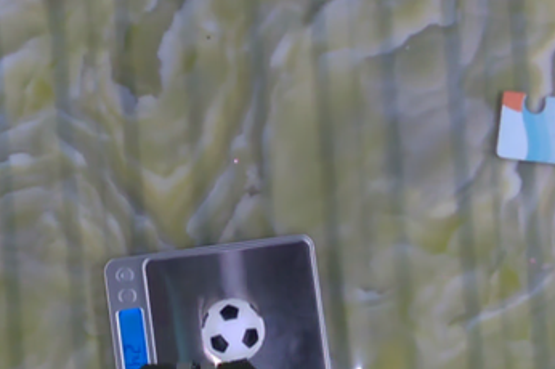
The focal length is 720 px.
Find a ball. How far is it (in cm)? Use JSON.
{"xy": [233, 321], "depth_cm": 42.4}
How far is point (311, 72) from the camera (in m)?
0.44
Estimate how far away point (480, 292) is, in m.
0.44
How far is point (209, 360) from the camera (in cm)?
43.0
